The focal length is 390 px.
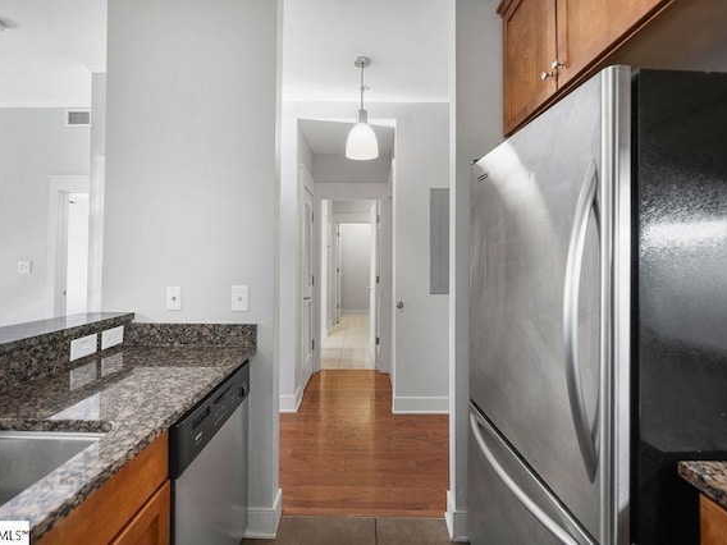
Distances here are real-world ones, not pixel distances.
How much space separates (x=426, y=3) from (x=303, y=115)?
1.49 meters

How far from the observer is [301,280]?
359 centimetres

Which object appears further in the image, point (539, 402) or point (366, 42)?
point (366, 42)

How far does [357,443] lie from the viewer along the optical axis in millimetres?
2768

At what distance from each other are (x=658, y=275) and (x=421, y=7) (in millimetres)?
2116

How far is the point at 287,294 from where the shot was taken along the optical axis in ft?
11.1

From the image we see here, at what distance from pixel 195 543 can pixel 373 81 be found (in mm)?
3101

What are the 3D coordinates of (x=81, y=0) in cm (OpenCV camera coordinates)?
(-165, -159, 226)

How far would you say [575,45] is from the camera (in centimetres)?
121

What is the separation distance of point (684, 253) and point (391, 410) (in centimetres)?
292

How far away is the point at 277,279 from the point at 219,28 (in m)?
1.21

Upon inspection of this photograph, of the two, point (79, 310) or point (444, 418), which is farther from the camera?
point (79, 310)

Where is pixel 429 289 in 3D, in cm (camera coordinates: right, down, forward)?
(59, 15, 343)

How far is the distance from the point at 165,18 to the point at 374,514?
2623 millimetres

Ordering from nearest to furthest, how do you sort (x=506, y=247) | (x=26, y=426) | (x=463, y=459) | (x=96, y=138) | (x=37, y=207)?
1. (x=26, y=426)
2. (x=506, y=247)
3. (x=463, y=459)
4. (x=96, y=138)
5. (x=37, y=207)

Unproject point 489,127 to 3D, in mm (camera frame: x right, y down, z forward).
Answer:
(598, -689, 1828)

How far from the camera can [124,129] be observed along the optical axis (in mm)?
1810

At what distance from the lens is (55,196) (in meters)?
3.87

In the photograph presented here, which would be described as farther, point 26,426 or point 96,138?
point 96,138

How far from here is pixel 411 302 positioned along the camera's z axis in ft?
11.2

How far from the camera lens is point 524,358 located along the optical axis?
1124 millimetres

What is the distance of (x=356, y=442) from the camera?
9.15 feet

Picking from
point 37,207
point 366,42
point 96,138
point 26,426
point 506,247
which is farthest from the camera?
point 37,207
